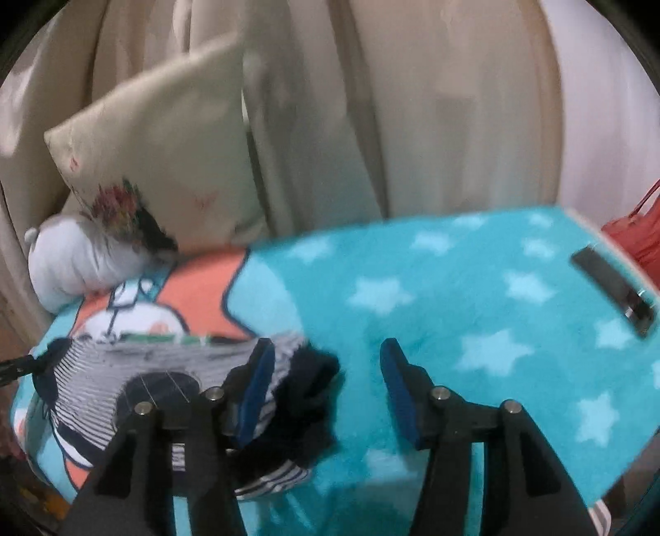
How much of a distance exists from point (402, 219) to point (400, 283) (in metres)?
0.143

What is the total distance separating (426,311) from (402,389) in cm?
16.3

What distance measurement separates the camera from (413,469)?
0.127 meters

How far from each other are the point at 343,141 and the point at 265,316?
0.234 m

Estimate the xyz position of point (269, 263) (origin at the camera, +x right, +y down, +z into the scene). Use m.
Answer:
(-0.077, -0.018, 0.324)

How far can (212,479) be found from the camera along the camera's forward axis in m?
0.042

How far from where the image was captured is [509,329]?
0.646ft

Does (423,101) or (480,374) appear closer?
(480,374)

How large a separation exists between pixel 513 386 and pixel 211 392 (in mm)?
216

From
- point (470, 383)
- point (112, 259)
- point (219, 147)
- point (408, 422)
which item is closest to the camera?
point (408, 422)

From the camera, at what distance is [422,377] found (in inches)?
3.40

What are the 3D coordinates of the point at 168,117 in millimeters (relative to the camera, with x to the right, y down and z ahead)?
(-167, -168, 188)

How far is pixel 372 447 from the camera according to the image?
14.6 cm

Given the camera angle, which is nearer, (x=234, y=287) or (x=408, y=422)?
(x=408, y=422)

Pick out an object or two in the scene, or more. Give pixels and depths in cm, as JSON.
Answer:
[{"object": "turquoise cartoon blanket", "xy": [454, 288], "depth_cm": 24.9}]

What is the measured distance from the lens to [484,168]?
32.2 centimetres

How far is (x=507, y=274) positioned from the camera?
25.0 cm

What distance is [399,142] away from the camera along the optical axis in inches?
11.72
